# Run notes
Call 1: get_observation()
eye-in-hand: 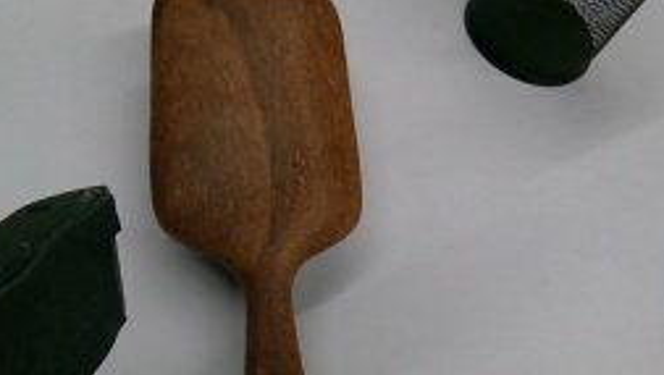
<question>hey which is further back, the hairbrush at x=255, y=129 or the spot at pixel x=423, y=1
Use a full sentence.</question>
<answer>Of the hairbrush at x=255, y=129 and the spot at pixel x=423, y=1, the one sitting further away is the spot at pixel x=423, y=1.</answer>
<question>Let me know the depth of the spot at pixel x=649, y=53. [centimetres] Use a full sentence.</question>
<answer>The camera sees the spot at pixel x=649, y=53 at a depth of 36.2 centimeters.</answer>
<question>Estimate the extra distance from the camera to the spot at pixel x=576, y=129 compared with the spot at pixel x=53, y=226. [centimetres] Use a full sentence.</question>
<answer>The depth of the spot at pixel x=576, y=129 exceeds that of the spot at pixel x=53, y=226 by 24.8 centimeters.</answer>
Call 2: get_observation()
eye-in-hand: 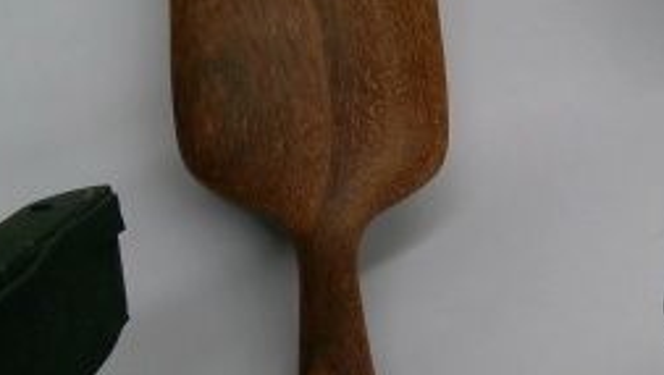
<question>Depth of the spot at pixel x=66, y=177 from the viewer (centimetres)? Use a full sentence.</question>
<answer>Measured from the camera, the spot at pixel x=66, y=177 is 18.1 centimeters away.</answer>
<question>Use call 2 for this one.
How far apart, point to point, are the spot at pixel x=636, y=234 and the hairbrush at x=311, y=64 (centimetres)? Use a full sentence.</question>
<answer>In the real scene, the spot at pixel x=636, y=234 and the hairbrush at x=311, y=64 are separated by 13.6 centimeters, point to point.</answer>
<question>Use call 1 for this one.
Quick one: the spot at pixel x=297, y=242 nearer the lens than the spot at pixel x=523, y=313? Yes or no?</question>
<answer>Yes.</answer>
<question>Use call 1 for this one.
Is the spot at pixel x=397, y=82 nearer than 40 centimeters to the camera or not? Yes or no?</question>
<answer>Yes.</answer>
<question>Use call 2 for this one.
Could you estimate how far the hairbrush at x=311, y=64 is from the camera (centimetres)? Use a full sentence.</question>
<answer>The hairbrush at x=311, y=64 sits 16.0 centimeters from the camera.</answer>
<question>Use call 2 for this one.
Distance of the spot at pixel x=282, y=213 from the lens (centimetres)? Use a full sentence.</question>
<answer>Relative to the camera, the spot at pixel x=282, y=213 sits at a depth of 15.7 centimeters.</answer>
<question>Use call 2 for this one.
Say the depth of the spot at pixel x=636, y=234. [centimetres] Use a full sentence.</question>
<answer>Relative to the camera, the spot at pixel x=636, y=234 sits at a depth of 20.3 centimeters.</answer>
